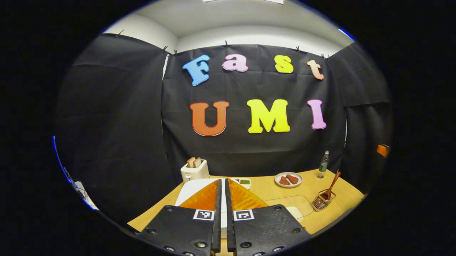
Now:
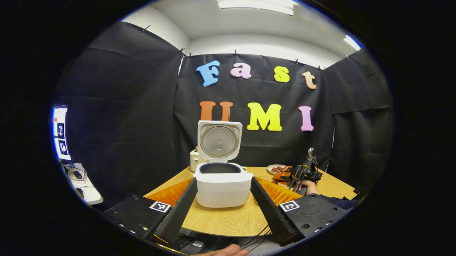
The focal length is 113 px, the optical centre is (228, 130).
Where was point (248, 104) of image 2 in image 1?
[248, 102]
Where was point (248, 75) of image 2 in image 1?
[244, 67]
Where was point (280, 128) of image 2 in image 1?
[288, 129]
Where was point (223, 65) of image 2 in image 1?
[214, 59]
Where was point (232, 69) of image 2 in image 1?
[224, 63]
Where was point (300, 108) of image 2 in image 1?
[309, 102]
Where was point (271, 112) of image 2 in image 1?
[276, 110]
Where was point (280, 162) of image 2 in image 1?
[290, 168]
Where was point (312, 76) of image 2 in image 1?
[318, 65]
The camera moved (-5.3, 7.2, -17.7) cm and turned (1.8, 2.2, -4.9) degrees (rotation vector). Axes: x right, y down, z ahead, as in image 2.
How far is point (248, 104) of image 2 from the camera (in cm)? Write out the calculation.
Match in image 1: (248, 102)
Lens distortion: small
Corrected for the turn = (248, 102) rotated by (-1.8, -2.2, 4.9) degrees = (246, 107)
Disparity in y = 107 − 104 = 3 px, too small to triangulate
Estimated depth ≈ 104.8 cm
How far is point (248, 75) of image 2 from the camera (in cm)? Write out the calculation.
Match in image 1: (244, 67)
Lens distortion: too large to triangulate
Estimated depth ≈ 103.7 cm
